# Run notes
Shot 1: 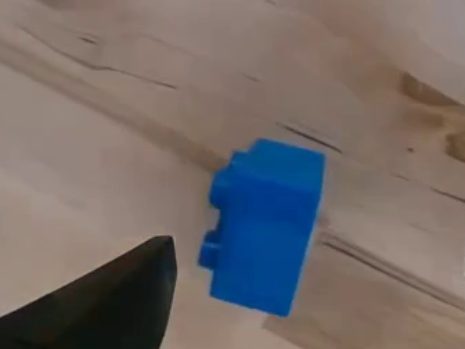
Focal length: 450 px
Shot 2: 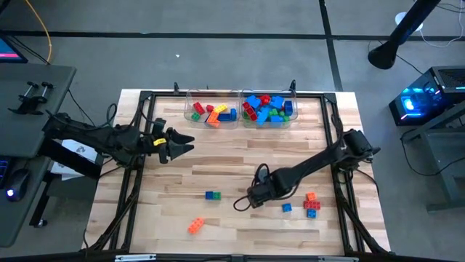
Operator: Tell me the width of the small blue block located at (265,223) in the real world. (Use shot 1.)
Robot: about 2.2 cm
